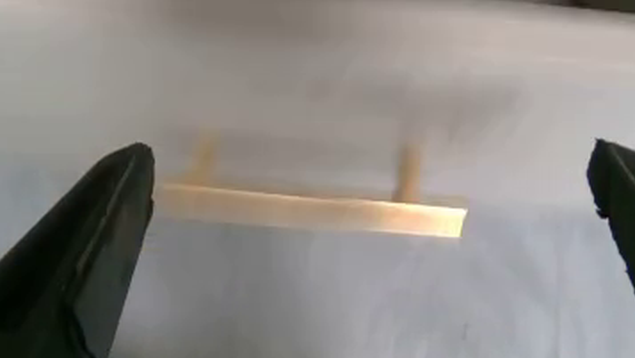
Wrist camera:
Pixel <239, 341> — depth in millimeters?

around 671 mm

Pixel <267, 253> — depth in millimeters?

around 683 mm

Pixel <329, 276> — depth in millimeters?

around 680 mm

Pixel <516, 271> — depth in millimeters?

around 681 mm

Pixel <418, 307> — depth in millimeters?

around 675 mm

